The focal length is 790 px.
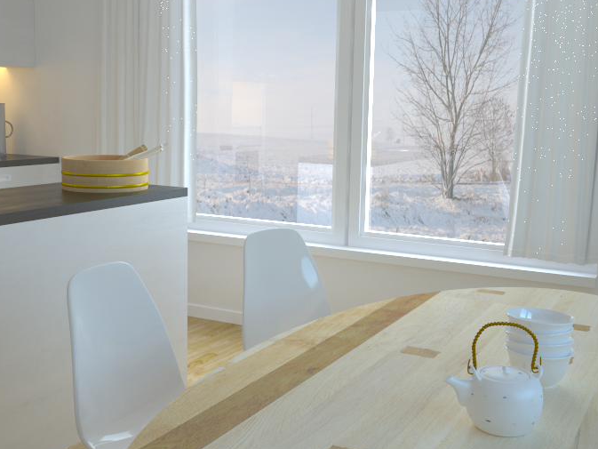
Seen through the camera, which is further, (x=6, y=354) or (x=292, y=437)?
(x=6, y=354)

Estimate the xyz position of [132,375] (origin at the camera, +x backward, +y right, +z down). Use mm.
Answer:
(-2178, -458, 416)

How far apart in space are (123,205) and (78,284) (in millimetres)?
1225

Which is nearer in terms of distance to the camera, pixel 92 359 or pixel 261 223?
pixel 92 359

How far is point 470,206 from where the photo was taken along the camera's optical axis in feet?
13.6

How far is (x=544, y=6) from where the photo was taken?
12.3ft

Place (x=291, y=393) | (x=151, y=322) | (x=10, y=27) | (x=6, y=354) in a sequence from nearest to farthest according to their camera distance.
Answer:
(x=291, y=393) < (x=151, y=322) < (x=6, y=354) < (x=10, y=27)

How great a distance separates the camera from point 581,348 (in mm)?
2057

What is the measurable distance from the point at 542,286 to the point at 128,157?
2123 millimetres

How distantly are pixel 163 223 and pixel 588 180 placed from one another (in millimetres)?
1974

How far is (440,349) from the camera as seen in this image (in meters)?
2.02

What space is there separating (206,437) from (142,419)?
29.8 inches

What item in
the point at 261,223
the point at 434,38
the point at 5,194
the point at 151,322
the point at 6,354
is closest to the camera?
the point at 151,322

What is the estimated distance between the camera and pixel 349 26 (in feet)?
14.1

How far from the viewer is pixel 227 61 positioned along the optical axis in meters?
4.74

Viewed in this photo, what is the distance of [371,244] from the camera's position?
4.42m

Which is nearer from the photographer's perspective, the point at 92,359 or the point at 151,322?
the point at 92,359

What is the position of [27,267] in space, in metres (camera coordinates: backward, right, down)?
(-2.81, -0.97, 0.15)

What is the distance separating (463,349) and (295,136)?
274 centimetres

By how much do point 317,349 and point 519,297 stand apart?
0.91 meters

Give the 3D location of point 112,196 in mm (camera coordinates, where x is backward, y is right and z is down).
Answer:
(-3244, -769, -118)

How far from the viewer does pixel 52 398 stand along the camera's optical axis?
9.78ft

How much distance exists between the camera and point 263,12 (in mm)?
4588
